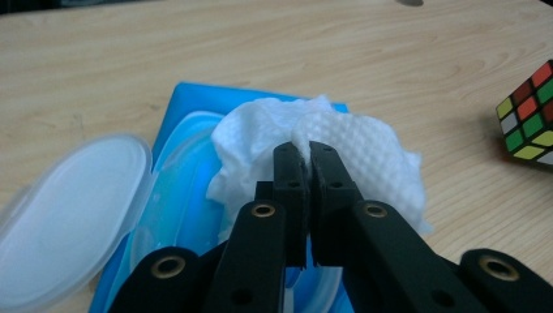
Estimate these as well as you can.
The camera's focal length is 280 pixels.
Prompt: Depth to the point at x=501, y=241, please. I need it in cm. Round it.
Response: 20

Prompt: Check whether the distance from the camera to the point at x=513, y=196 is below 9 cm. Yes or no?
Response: No.

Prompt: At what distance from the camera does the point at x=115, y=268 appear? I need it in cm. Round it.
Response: 11

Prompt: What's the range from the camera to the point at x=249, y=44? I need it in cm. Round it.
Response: 33

